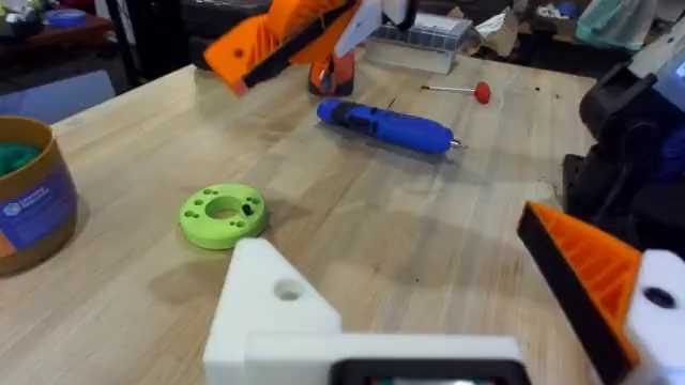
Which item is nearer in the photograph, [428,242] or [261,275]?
[261,275]

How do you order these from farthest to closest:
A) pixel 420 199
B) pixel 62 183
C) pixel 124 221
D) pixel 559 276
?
pixel 420 199 > pixel 124 221 > pixel 62 183 > pixel 559 276

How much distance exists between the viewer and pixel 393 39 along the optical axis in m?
0.803

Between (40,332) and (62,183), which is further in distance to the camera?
(62,183)

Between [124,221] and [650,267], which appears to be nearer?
[650,267]

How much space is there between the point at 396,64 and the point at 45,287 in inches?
28.40

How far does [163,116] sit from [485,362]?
2.040 ft

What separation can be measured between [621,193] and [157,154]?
538mm

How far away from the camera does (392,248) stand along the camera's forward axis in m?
0.400

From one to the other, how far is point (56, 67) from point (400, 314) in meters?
1.642

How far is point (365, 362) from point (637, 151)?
374 mm

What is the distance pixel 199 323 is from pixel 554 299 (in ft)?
1.032

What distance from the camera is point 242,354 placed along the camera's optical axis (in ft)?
0.434

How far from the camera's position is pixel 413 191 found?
18.87 inches

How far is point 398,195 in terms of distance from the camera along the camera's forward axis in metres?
0.474

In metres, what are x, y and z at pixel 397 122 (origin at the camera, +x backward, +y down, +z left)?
(-0.540, -0.102, -0.081)

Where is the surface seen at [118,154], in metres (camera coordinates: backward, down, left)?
(-0.515, -0.055, 0.292)

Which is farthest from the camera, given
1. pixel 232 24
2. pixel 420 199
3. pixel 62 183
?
pixel 232 24

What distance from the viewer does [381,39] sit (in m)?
0.814

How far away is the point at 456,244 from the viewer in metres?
0.410

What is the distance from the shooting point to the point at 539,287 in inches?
14.51

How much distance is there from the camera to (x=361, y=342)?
0.101 metres

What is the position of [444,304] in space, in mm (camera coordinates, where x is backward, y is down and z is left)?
(-348, 96, -94)
